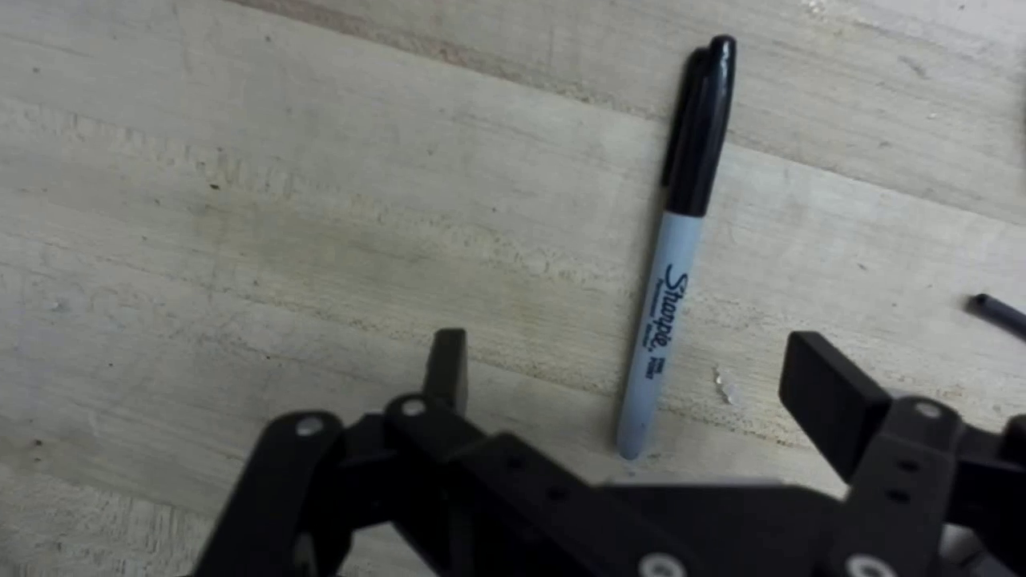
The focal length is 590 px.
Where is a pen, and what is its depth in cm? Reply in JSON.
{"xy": [703, 109], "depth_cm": 16.8}
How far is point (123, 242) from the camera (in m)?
0.20
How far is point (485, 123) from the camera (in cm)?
18.2
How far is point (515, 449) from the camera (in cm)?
9.4
